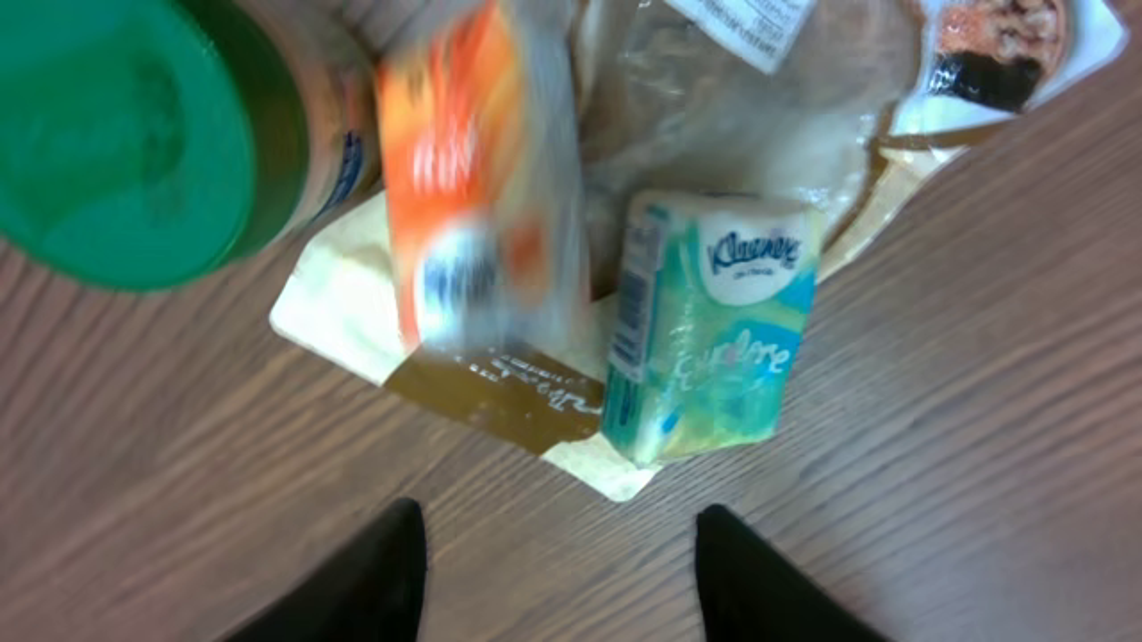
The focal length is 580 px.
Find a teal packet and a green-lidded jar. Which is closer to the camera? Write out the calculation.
Teal packet: pixel (719, 250), depth ≈ 14.3 cm
Green-lidded jar: pixel (188, 127), depth ≈ 11.0 cm
Depths: 11.0 < 14.3
Answer: green-lidded jar
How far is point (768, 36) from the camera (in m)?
0.165
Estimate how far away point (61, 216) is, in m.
0.118
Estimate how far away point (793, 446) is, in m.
0.229
